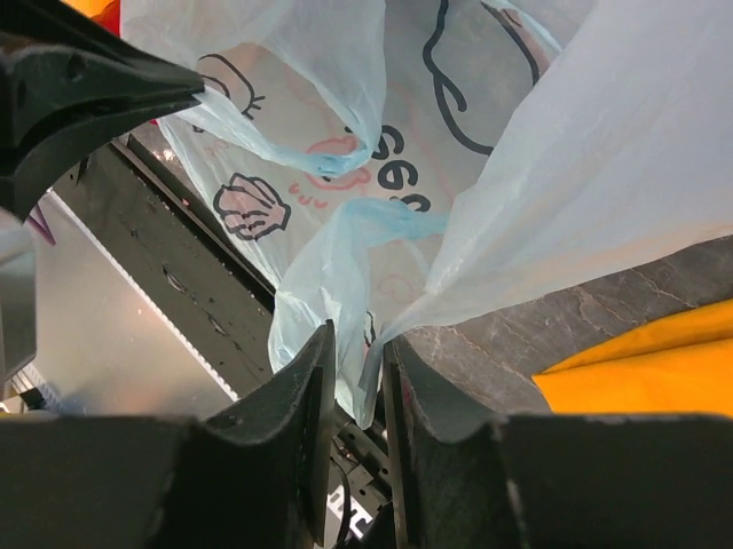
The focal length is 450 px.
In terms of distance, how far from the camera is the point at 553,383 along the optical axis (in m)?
0.291

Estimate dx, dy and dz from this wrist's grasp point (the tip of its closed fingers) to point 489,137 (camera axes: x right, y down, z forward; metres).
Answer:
(0.077, -0.103, 0.118)

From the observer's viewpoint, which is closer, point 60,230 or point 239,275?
point 239,275

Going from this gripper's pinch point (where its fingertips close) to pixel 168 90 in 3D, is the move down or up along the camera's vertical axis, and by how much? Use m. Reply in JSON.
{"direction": "up", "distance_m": 0.097}

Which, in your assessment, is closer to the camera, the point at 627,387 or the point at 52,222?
the point at 627,387

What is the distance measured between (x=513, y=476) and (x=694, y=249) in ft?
0.860

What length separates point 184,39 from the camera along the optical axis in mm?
220

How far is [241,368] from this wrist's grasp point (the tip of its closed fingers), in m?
0.337

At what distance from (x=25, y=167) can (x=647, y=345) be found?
30.2 centimetres

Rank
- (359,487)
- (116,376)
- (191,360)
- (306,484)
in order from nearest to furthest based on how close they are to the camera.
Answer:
(306,484) < (359,487) < (191,360) < (116,376)

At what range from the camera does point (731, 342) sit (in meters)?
0.229

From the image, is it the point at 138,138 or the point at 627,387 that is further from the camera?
the point at 138,138

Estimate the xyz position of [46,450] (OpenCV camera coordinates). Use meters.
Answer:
(-0.024, 0.013, 0.033)

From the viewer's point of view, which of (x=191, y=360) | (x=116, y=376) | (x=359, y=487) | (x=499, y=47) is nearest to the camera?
(x=499, y=47)

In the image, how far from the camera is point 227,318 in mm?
448

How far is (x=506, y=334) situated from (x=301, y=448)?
0.802ft

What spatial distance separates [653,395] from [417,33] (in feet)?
0.849

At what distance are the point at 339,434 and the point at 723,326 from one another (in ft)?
0.958

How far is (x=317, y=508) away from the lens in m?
0.114

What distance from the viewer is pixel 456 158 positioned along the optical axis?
272mm

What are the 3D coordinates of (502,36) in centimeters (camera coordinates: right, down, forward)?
(7.9, -13.8, 25.6)

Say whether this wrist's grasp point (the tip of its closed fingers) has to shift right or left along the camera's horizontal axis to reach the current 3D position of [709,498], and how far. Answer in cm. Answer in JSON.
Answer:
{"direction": "right", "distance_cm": 2.6}

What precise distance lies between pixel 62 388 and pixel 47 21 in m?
0.700

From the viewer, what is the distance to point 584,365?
0.915 ft

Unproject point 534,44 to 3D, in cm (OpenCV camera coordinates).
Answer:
(9.4, -12.9, 24.7)

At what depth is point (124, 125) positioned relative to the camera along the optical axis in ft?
0.565

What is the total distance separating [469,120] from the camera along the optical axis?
0.271 metres
